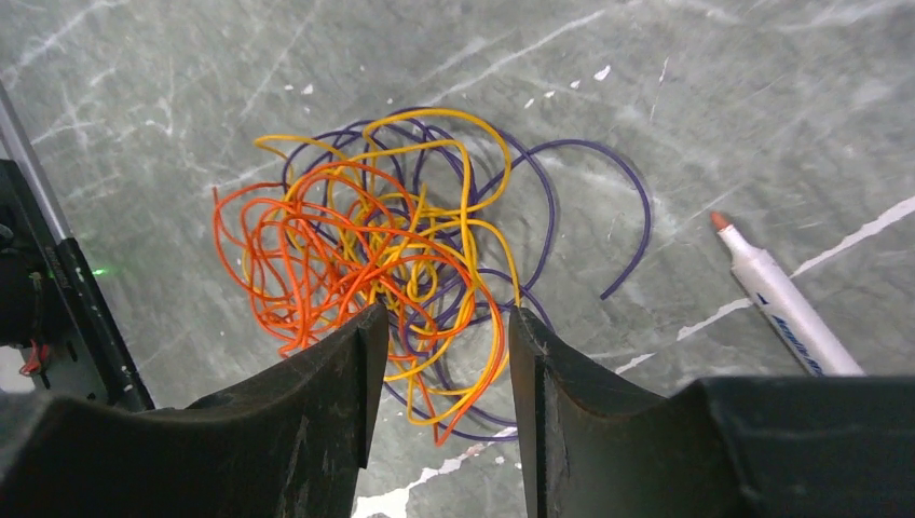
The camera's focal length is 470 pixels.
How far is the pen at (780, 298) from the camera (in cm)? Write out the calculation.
Physical size ≈ 1.3 cm
Endpoints: (763, 312), (795, 287)
Apparent size = sqrt((795 - 763)^2 + (312 - 287)^2) = 41 px
Distance = focal length * physical size / apparent size = 470 * 1.3 / 41 = 14.9 cm
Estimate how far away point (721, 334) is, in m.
0.172
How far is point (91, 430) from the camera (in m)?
0.036
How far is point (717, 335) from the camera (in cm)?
17.2
